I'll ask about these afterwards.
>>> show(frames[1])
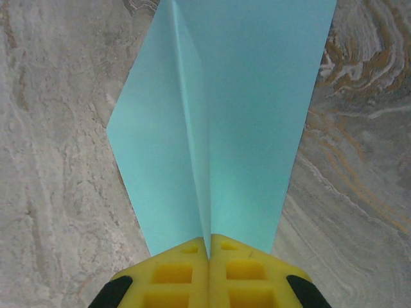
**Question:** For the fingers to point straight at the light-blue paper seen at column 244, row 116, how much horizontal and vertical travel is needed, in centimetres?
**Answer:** right by 1.7, up by 3.8

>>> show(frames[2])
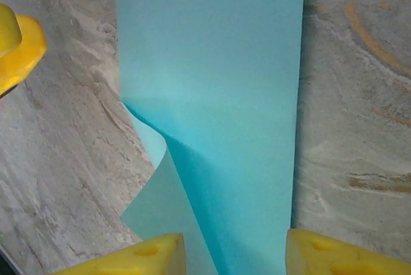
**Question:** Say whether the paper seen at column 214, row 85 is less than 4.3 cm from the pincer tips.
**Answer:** nope

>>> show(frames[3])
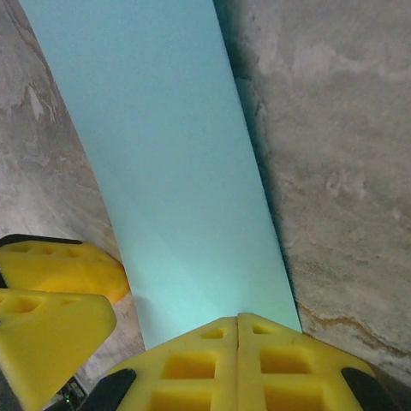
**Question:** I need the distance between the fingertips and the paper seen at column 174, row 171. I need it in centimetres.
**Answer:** 4.8

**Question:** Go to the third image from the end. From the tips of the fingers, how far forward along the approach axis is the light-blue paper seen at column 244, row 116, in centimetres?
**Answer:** 4.5

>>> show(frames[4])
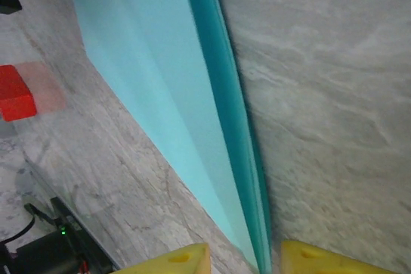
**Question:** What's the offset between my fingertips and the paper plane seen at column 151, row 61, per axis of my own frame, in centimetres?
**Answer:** left by 3.5, up by 5.3, forward by 4.5

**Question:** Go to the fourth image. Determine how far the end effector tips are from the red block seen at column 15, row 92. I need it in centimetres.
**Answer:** 33.4

